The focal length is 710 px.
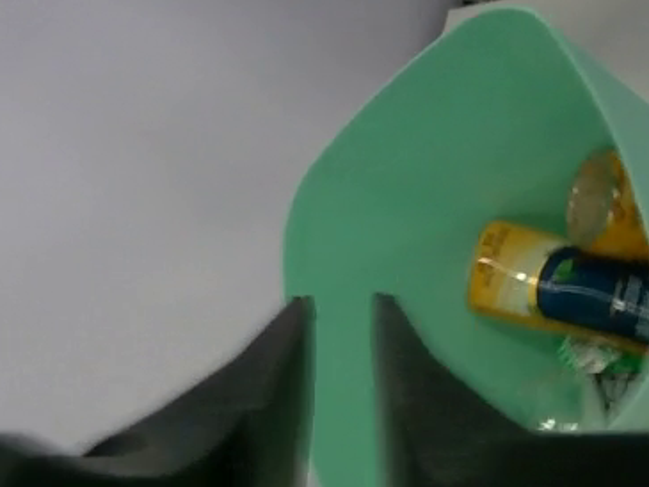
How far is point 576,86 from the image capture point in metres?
0.346

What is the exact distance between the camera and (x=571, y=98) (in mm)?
360

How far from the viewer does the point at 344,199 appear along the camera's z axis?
415 mm

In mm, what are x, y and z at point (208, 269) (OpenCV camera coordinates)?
(-105, 23, 654)

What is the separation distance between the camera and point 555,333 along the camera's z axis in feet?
1.425

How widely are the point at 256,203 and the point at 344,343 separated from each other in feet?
0.981

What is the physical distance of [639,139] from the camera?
24.9cm

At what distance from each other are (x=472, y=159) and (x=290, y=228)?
114 mm

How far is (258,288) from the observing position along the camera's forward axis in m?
0.685

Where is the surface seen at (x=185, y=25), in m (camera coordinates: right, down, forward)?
(-0.121, -0.191, 0.616)

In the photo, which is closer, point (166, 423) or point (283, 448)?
point (166, 423)

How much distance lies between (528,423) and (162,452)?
40.6cm

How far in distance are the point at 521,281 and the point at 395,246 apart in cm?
8.1

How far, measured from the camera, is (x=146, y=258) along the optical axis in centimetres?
62.1

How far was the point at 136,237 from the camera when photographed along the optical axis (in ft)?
2.014

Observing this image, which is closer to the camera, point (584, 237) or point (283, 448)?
point (283, 448)

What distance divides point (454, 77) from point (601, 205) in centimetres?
12.7

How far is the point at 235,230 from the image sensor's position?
66.5cm

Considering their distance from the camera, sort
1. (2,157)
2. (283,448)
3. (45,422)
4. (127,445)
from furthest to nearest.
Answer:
1. (45,422)
2. (2,157)
3. (283,448)
4. (127,445)

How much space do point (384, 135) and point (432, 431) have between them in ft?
1.061

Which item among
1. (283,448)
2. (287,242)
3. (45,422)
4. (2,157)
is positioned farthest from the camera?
(45,422)

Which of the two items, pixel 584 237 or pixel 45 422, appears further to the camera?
pixel 45 422

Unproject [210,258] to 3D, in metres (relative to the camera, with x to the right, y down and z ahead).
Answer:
(-0.104, 0.013, 0.654)
